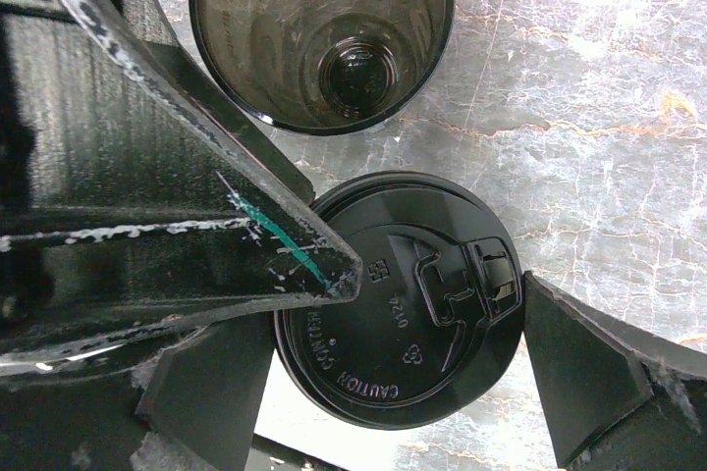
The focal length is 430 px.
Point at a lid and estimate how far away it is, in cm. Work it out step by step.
Pixel: (393, 355)
Opposite edges: (365, 425), (447, 181)
Size in the image = √((447 − 365)² + (425 − 181)²) = 257 px
Physical size ≈ 8.3 cm
Distance = focal length × physical size / size in the image = 430 × 8.3 / 257 = 13.9 cm
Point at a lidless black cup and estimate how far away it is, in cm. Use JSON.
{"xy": [321, 64], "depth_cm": 23.0}
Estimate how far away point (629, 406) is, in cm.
7.6
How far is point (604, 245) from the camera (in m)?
0.238
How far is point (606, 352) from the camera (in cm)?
8.5
